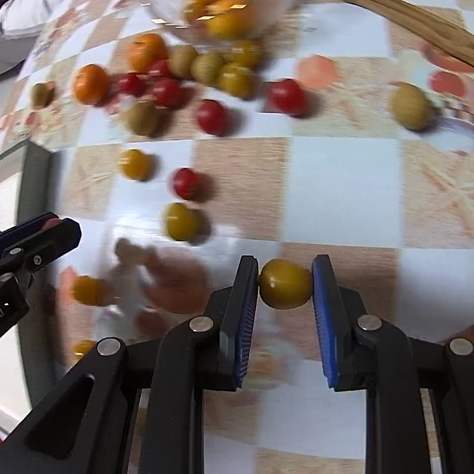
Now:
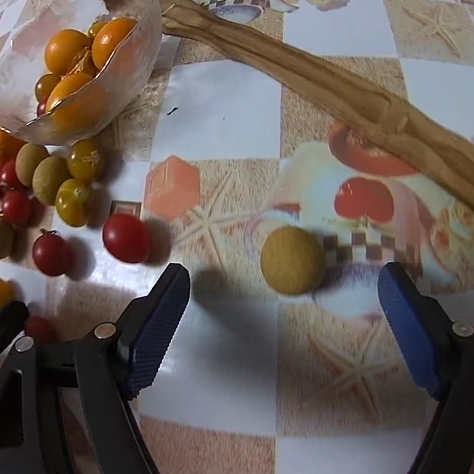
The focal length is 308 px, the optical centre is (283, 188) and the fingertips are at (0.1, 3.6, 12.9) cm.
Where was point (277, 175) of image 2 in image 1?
[390, 67]
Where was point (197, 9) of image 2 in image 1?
out of view
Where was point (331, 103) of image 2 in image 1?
[419, 28]
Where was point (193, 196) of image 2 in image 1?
[332, 77]
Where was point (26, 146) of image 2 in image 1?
[181, 47]
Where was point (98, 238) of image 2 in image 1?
[252, 106]
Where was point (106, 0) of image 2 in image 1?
out of view
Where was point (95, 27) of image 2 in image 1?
out of view
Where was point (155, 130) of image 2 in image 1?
[297, 40]
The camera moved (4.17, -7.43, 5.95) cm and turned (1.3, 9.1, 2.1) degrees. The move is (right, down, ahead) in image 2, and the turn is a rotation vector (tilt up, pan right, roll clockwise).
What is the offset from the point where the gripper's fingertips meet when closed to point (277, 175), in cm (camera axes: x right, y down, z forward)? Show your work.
In image 1: (390, 67)
Lens distortion: too large to triangulate
Depth ≈ 13.9 cm
Right of the camera = (x − centre x) × depth / focal length = (277 − 283) × 13.9 / 308 = -0.3 cm
Down from the camera = (y − centre y) × depth / focal length = (175 − 188) × 13.9 / 308 = -0.6 cm
Offset = (right, down, depth) − fingertips = (-0.3, -0.6, 13.9) − (0.1, 3.6, 12.9) = (-0.4, -4.2, 1.0) cm
If I closed now, would that point be between the fingertips? no
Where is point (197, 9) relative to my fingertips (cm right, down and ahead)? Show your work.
In image 1: out of view, so can't triangulate
Depth ≈ 17.2 cm
Right of the camera ≈ -5.6 cm
Down from the camera ≈ -11.8 cm
Offset = (right, down, depth) − fingertips = (-5.6, -11.8, 17.2) − (0.1, 3.6, 12.9) = (-5.7, -15.4, 4.3) cm
If I closed now, would that point be between the fingertips? no
